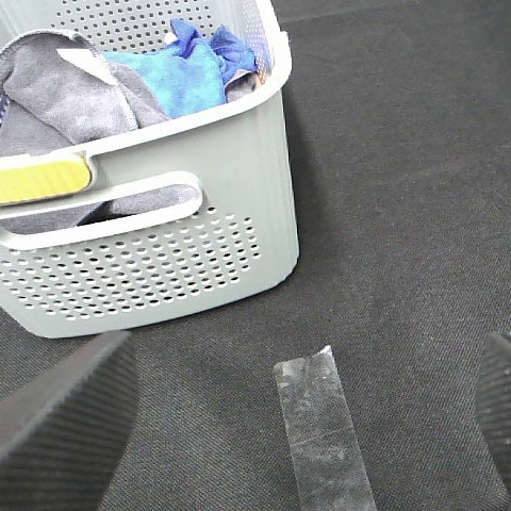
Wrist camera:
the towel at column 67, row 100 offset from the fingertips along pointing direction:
32 centimeters
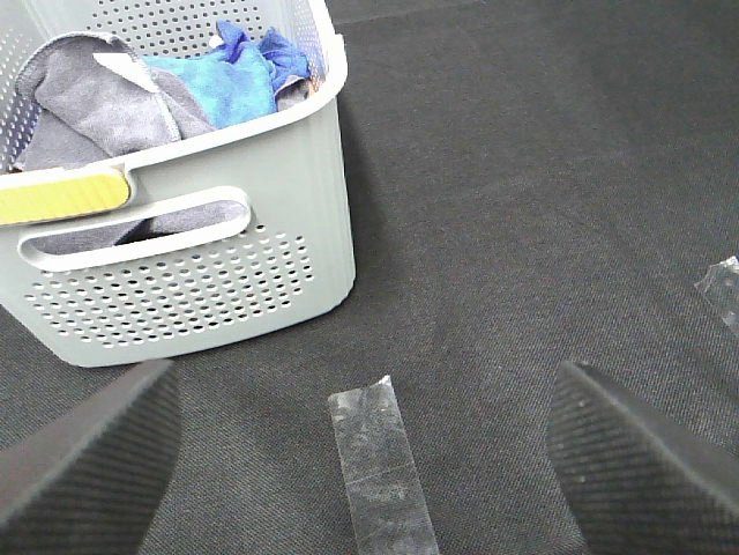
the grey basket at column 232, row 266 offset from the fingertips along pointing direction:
22 centimeters
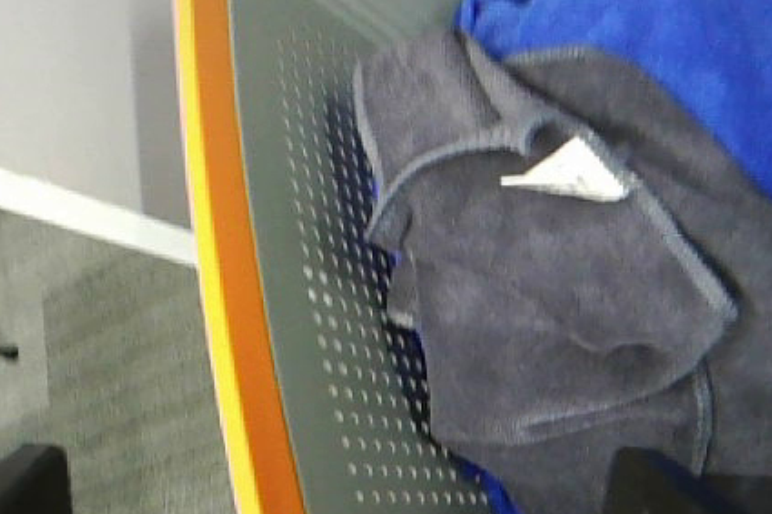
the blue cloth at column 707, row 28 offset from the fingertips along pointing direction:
25 centimeters
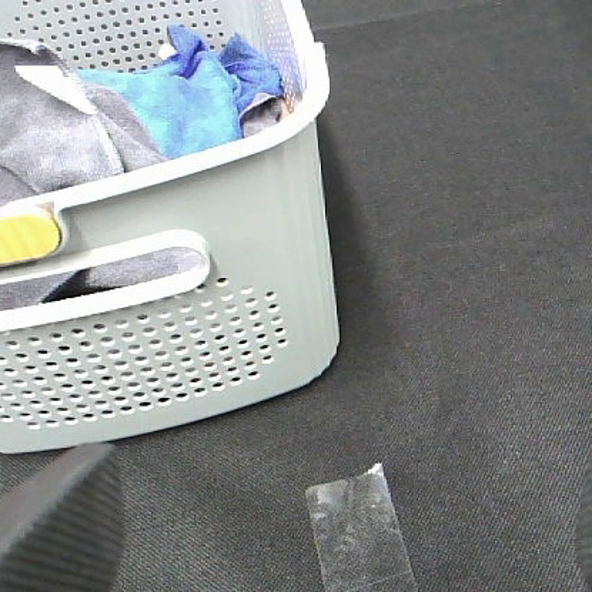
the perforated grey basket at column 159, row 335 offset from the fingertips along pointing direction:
22 centimeters
